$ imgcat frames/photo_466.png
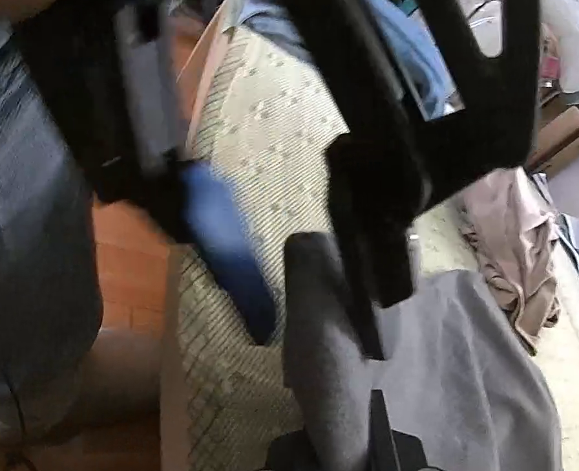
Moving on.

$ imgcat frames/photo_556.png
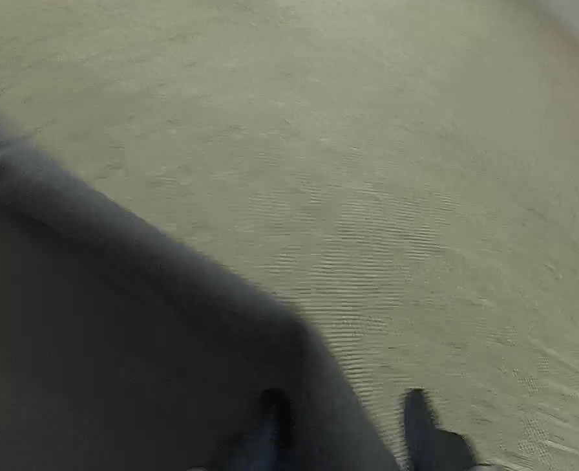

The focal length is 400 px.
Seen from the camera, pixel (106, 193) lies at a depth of 21 centimeters.
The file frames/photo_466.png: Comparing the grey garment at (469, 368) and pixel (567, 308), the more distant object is pixel (567, 308).
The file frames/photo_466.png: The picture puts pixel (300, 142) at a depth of 35 centimeters.
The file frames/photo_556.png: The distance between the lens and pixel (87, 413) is 14 centimeters.
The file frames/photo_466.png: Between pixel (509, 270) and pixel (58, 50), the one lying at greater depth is pixel (509, 270).
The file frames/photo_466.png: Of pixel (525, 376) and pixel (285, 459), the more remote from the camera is pixel (525, 376).
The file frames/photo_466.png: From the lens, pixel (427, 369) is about 24 centimeters away.
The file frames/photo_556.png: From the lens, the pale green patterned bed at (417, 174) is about 28 centimeters away.
